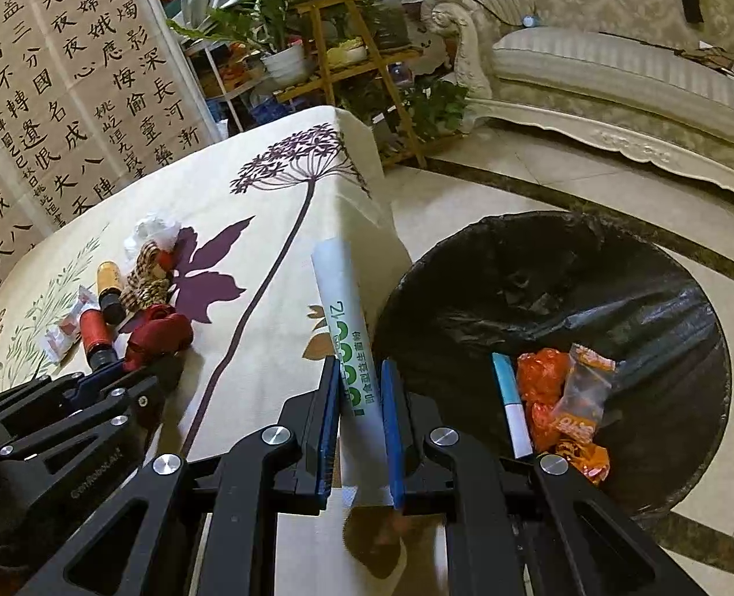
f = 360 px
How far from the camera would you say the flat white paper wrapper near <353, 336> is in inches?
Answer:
The distance between the camera and the flat white paper wrapper near <353, 336> comes out to 4.5 inches.
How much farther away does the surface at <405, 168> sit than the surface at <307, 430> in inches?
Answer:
Relative to the camera, the surface at <405, 168> is deeper than the surface at <307, 430> by 52.1 inches.
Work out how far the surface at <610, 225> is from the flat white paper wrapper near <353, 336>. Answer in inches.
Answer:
As the crow flies, the surface at <610, 225> to the flat white paper wrapper near <353, 336> is 10.8 inches.
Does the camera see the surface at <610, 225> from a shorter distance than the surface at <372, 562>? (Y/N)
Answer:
N
